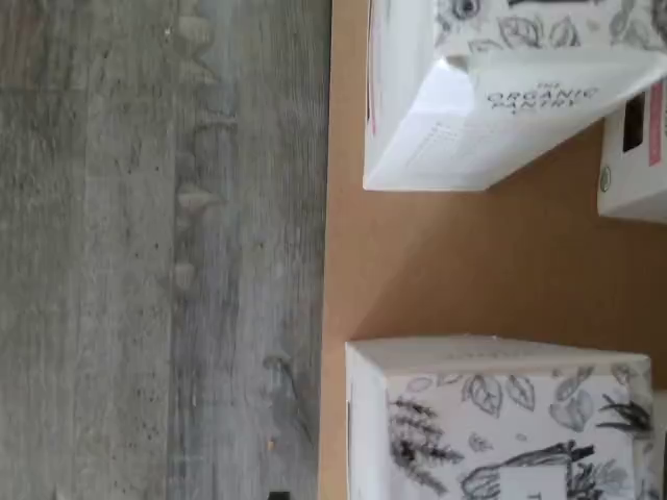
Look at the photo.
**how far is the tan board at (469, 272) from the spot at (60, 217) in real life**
24.9 cm.

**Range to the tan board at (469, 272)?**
33.2 cm.

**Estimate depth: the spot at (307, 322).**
39.8 cm.

